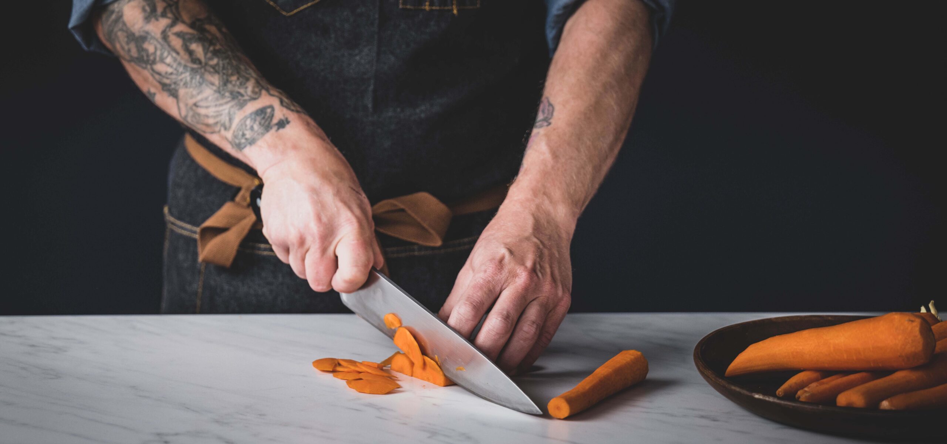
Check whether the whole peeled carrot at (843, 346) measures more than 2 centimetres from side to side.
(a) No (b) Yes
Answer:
b
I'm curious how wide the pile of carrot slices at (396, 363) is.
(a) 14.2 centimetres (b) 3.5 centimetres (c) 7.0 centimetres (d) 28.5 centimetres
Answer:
c
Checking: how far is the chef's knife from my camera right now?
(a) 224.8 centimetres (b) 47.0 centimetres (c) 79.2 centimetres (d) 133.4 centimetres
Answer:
c
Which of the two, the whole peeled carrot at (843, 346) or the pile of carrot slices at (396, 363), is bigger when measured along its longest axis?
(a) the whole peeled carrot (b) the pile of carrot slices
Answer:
a
